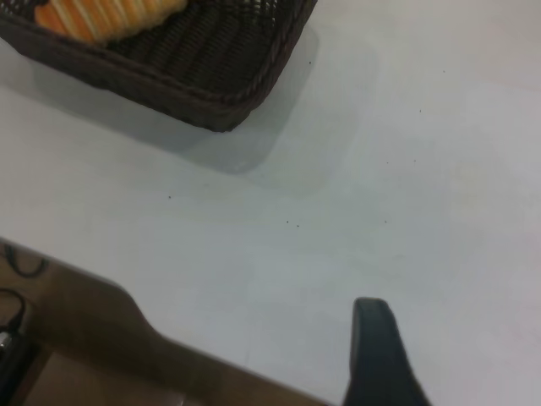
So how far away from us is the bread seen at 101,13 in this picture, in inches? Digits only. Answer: 18.6
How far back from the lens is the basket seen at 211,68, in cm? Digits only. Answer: 50.5
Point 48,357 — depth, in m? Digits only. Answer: 1.302
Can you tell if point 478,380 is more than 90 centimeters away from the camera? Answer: No
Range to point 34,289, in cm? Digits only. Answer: 137.2
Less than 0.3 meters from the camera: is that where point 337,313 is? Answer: No
